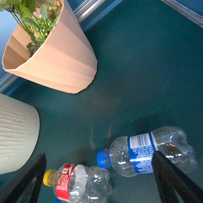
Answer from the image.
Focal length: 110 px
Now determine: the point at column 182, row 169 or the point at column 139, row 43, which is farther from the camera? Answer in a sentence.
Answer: That's the point at column 139, row 43.
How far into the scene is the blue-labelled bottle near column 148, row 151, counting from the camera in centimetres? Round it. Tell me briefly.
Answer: Roughly 18 centimetres from the viewpoint.
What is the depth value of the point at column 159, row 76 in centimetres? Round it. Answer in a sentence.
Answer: I'd estimate 26 centimetres.
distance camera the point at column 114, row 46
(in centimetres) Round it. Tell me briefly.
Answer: 35 centimetres.
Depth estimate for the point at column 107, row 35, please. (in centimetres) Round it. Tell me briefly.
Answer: Depth: 38 centimetres.
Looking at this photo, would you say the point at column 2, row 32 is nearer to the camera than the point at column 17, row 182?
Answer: No
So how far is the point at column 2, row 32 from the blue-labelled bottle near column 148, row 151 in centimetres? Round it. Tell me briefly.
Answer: Approximately 53 centimetres.
